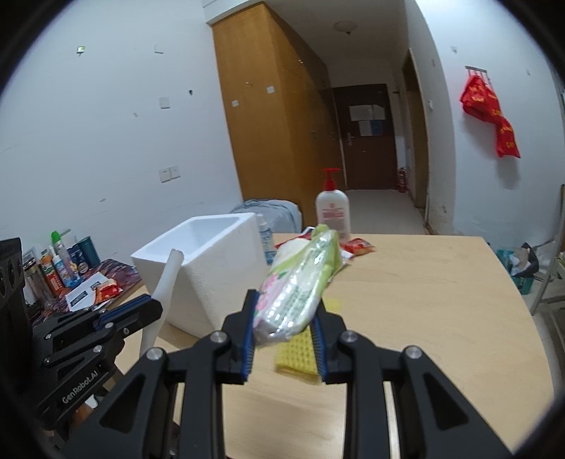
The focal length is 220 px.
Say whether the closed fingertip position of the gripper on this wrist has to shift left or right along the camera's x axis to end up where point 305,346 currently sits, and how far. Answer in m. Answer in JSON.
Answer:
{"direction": "right", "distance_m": 0.029}

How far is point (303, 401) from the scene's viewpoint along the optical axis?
210 millimetres

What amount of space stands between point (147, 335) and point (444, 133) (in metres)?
1.977

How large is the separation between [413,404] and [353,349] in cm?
3.3

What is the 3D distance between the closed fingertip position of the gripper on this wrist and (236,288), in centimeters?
22.3

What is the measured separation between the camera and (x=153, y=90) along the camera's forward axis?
1.009 m

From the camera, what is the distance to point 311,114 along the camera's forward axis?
2.129m

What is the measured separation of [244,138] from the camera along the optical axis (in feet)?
5.777

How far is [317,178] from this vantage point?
2.281 meters

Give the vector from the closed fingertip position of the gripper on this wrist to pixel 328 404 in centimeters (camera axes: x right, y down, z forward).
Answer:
(5.3, 15.9, 7.0)

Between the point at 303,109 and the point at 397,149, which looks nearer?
the point at 303,109

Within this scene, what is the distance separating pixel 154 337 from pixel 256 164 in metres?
1.856

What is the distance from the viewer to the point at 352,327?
1.009ft

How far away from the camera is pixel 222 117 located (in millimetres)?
1687

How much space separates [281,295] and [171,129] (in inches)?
62.47

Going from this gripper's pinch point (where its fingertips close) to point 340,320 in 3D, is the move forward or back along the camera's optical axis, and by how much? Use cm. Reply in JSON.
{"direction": "back", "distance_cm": 3.7}

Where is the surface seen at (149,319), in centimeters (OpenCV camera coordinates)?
(-10.6, 6.2, 14.0)

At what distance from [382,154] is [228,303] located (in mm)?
4092

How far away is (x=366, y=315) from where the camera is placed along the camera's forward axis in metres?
0.322

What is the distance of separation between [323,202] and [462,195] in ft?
4.554

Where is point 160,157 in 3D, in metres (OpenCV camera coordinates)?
(-0.809, -0.549, 1.188)

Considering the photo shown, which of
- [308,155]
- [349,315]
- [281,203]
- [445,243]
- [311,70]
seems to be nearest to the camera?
[349,315]

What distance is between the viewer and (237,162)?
6.232 feet

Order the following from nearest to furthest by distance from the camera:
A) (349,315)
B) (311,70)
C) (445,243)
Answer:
(349,315) → (445,243) → (311,70)

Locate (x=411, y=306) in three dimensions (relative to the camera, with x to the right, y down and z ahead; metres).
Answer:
(0.220, 0.113, 0.312)

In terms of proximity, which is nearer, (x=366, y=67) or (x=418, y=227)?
(x=418, y=227)

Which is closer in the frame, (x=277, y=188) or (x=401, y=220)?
(x=277, y=188)
